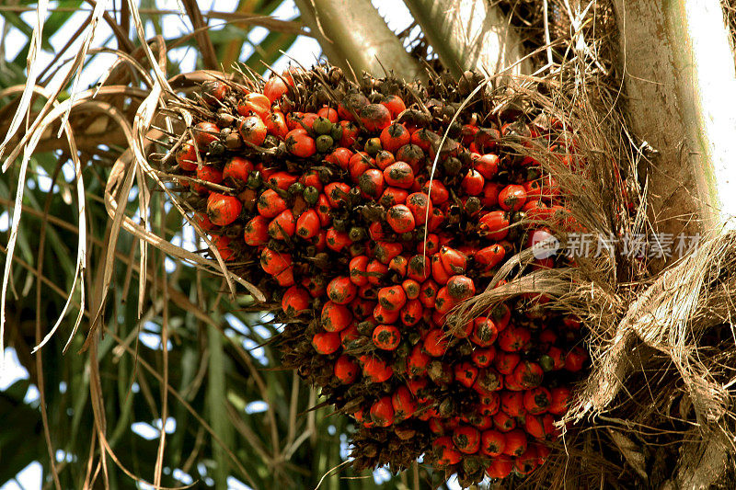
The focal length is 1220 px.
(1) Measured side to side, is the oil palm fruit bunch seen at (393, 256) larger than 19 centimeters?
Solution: yes
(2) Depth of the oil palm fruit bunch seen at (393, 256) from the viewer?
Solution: Estimated at 41.4 inches.
